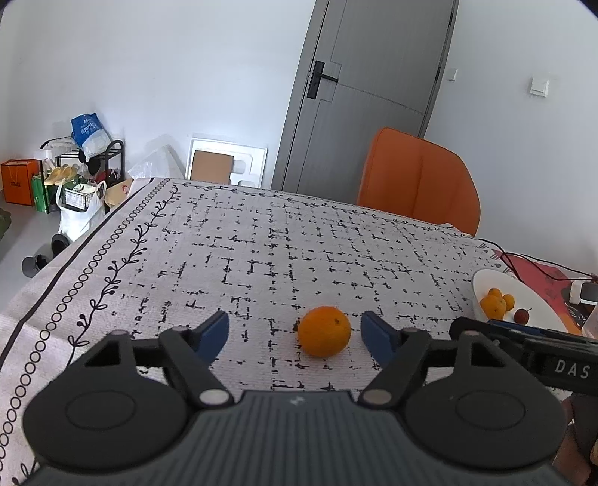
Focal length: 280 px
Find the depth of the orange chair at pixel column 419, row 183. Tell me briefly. Its depth is about 788 millimetres.
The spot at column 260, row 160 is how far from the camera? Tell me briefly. That's 1599 millimetres.
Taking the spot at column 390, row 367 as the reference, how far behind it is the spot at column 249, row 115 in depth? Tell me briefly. 1397 millimetres farther.
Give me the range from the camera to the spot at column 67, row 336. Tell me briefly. I'd estimate 153 millimetres.
